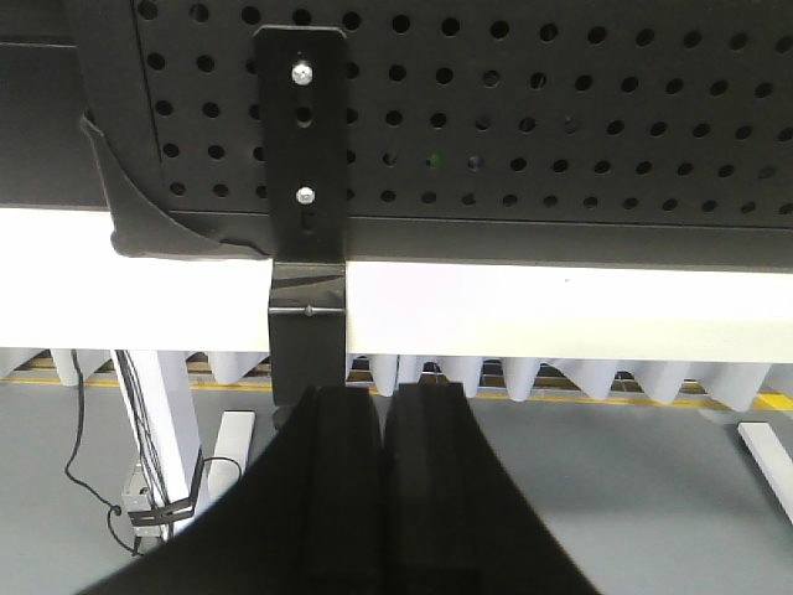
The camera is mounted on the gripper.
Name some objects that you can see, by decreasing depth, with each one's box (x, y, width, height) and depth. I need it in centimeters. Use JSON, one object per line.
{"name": "white rectangular bar", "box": [738, 423, 55, 99], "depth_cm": 119.0}
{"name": "white rectangular bar", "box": [208, 410, 47, 92], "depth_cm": 117.7}
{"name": "black metal bracket", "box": [128, 449, 76, 78], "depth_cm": 79.5}
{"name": "white rectangular bar", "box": [119, 351, 90, 182], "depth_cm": 68.4}
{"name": "white rectangular bar", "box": [0, 209, 793, 154], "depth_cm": 25.5}
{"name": "black perforated metal panel", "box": [136, 0, 657, 227], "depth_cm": 23.1}
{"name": "black metal bracket", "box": [254, 26, 94, 379], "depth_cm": 21.2}

